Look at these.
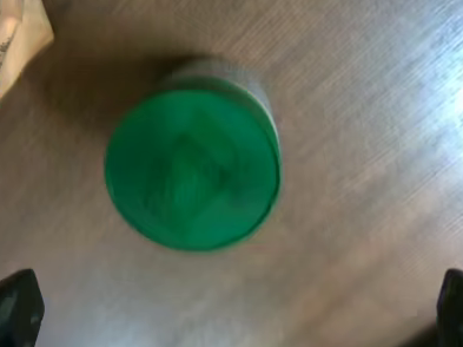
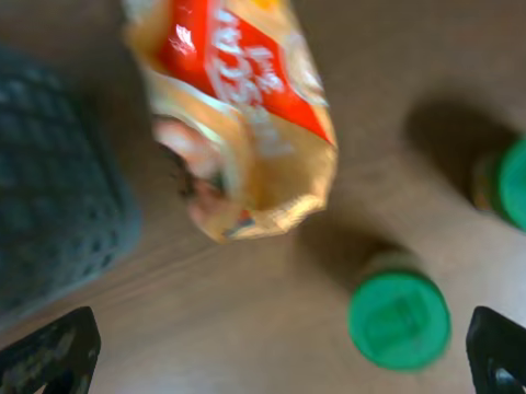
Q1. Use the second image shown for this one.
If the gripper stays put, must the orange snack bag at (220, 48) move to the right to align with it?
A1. Yes

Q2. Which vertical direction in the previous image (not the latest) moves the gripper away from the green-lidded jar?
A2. Down

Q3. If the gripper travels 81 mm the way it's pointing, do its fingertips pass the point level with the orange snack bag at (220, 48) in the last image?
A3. No

